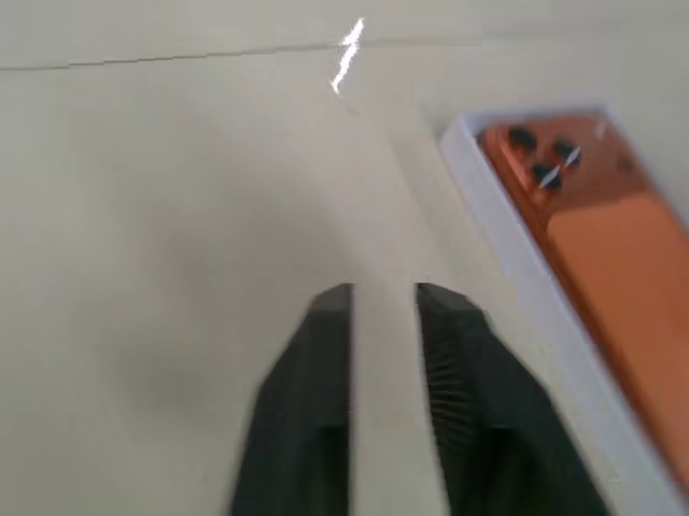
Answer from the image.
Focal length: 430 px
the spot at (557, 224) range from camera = 16.2 centimeters
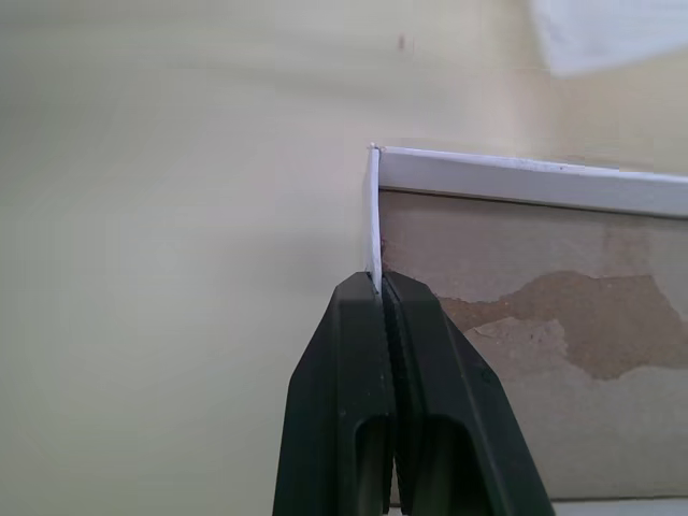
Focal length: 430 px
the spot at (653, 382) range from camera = 11.6 centimeters
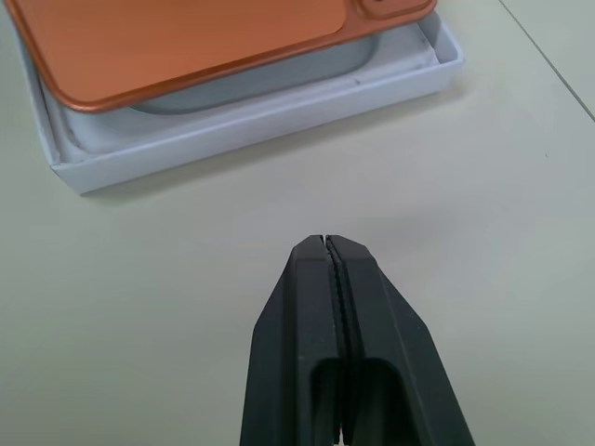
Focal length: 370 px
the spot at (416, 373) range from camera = 5.8 centimeters
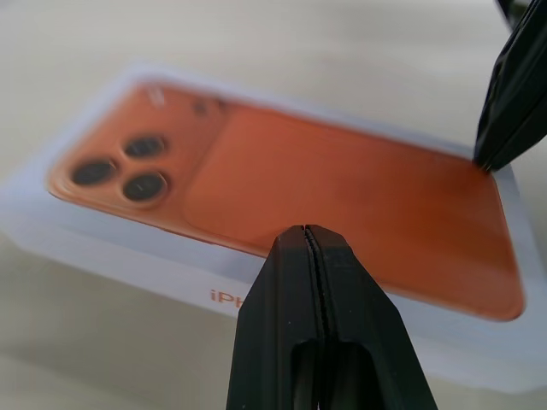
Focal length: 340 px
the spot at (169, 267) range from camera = 9.8 centimeters
